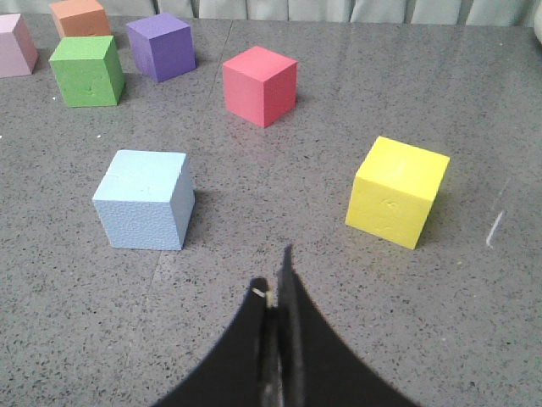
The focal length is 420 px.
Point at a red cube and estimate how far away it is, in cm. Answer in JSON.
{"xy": [260, 76], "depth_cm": 44.8}
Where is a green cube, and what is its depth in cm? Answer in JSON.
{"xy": [85, 64], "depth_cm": 47.2}
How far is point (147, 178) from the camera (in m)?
0.333
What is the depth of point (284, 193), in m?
0.404
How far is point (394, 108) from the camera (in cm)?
51.3
